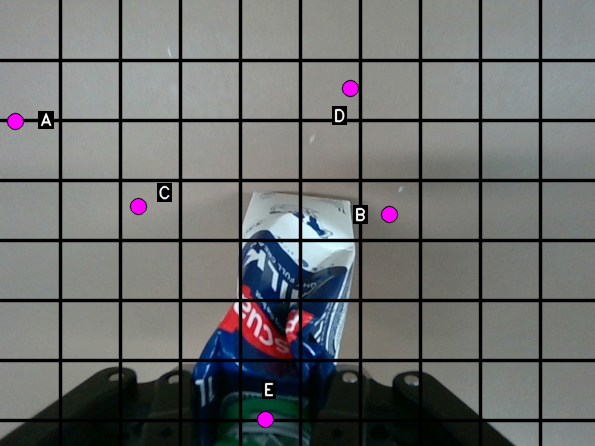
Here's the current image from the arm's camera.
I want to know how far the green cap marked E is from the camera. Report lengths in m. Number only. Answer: 0.109
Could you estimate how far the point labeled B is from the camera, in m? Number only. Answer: 0.310
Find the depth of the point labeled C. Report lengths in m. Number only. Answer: 0.314
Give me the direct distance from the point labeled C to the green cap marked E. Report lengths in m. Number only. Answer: 0.255
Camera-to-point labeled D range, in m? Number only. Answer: 0.283
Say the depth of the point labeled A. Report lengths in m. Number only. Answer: 0.296
